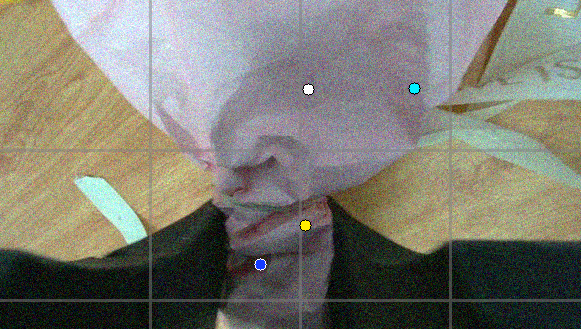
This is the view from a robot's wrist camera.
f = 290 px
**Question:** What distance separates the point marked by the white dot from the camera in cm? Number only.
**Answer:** 9.1

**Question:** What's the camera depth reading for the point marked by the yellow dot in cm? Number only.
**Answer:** 9.7

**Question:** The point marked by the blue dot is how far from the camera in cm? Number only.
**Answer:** 10.2

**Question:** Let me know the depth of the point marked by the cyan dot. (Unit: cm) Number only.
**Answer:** 9.8

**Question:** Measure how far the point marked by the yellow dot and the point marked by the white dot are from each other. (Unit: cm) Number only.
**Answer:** 4.4

